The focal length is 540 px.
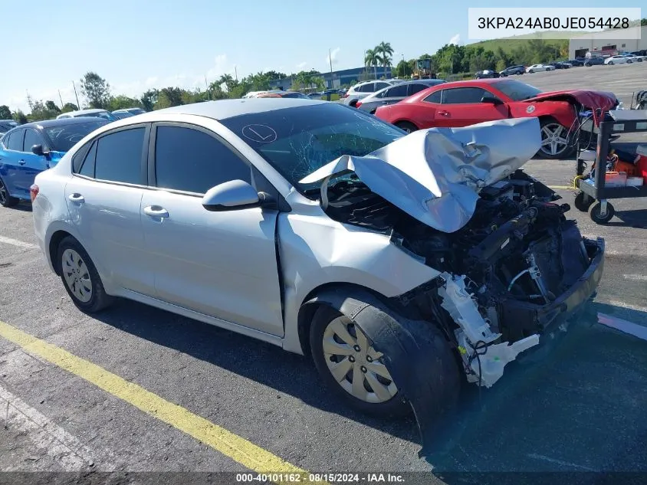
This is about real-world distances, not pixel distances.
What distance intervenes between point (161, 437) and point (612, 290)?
11.7 ft

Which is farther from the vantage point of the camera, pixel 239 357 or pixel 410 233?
pixel 239 357

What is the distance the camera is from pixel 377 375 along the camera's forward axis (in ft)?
9.64

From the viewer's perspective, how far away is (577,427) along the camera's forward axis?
283 centimetres

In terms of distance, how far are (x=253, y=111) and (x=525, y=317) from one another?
230cm

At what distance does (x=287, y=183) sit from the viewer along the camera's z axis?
323 centimetres

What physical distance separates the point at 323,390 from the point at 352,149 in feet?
5.35

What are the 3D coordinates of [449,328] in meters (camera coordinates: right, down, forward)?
(0.65, 0.45, 2.82)

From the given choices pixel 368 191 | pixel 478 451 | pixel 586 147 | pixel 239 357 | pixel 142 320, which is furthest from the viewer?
pixel 586 147

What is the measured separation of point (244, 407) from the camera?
131 inches

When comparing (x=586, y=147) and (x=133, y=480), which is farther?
(x=586, y=147)

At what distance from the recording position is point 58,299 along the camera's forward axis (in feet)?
18.0

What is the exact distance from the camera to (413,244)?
9.37ft

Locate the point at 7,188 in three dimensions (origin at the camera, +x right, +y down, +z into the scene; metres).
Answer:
(-6.15, -1.06, 10.58)

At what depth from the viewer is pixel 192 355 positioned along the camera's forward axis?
4028 mm

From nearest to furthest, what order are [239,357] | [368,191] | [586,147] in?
[368,191] → [239,357] → [586,147]

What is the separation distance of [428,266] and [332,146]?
1.34 meters

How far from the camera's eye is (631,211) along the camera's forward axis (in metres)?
6.49

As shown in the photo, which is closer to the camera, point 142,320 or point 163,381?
point 163,381

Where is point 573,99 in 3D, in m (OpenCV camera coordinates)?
(4.55, -2.59, 9.87)

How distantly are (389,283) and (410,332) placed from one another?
0.26 metres

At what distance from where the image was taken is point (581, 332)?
12.2 feet

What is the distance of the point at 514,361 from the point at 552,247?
862 mm
